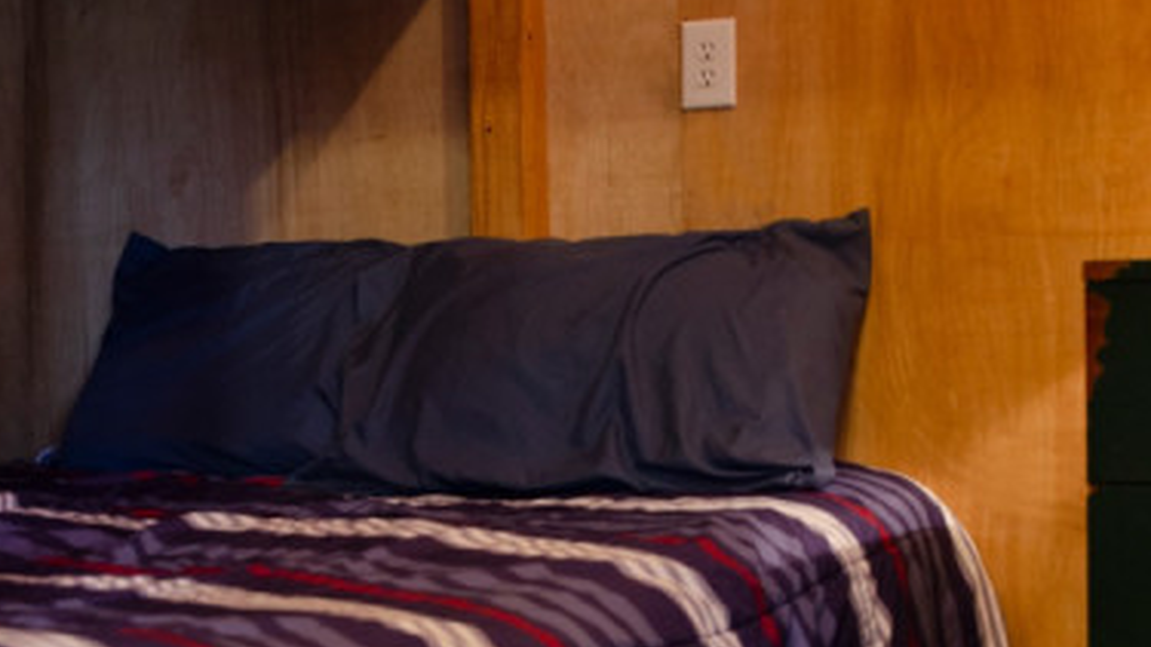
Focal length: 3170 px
depth from camera for the navy blue pillow located at (609, 366)
1: 20.0 ft 2: 11.9 ft 3: 33.7 ft
2
camera to the spot at (689, 317) distance pls
1: 12.0 ft 2: 25.0 ft
1
is the camera less than 29 ft away from the spot at (465, 105)
1: No 2: Yes
2
Tell me the distance from the viewpoint to the spot at (480, 13).
1: 7.6 ft 2: 13.2 ft 3: 23.1 ft 4: 40.3 ft
2
What's the range from the camera to the spot at (989, 121)?
1: 12.2 ft 2: 129.4 ft 3: 26.9 ft 4: 59.0 ft
1
